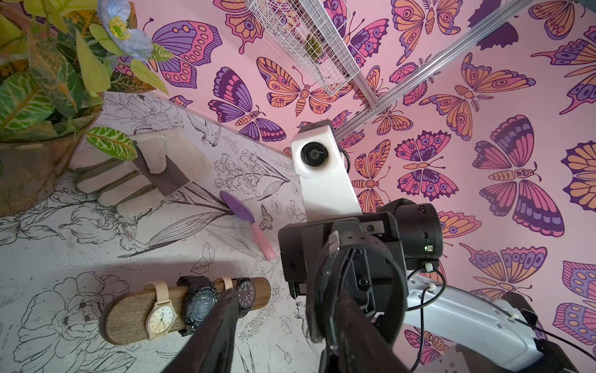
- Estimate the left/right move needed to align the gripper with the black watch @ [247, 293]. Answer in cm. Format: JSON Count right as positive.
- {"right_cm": -7.0}
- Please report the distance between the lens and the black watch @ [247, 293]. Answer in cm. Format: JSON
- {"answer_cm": 35.9}
